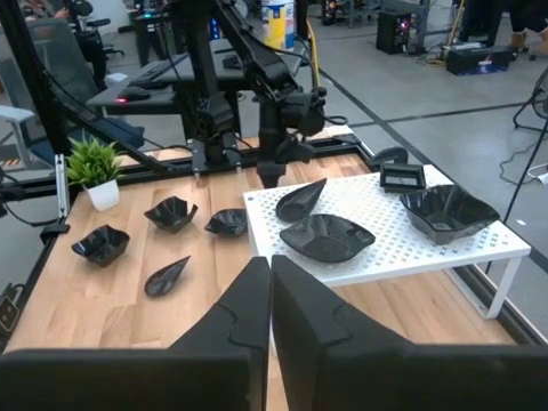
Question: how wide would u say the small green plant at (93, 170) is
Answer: roughly 10.3 centimetres

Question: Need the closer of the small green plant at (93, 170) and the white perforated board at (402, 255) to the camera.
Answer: the white perforated board

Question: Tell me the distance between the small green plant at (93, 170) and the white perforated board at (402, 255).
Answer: roughly 62.4 centimetres

